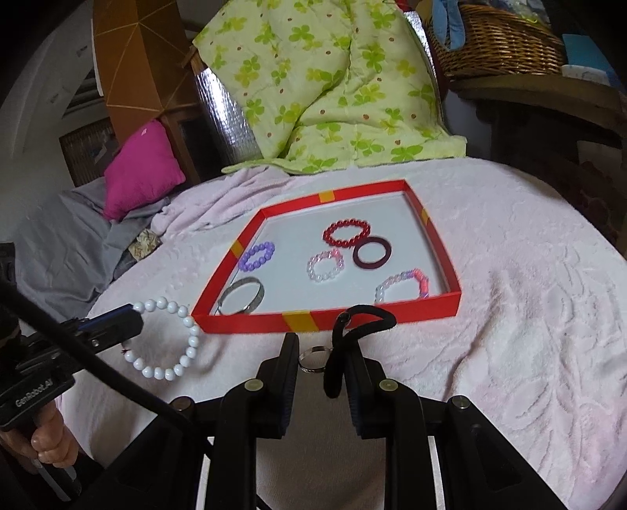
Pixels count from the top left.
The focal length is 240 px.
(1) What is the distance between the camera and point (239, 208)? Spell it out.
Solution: Fifty-eight centimetres.
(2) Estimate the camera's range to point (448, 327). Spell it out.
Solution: Eighteen centimetres.
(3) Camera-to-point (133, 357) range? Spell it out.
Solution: Twelve centimetres.
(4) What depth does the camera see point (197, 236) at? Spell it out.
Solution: Fifty-four centimetres.
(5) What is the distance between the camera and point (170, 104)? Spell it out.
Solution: Sixty-eight centimetres.
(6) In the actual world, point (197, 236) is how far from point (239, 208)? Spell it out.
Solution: Thirteen centimetres.
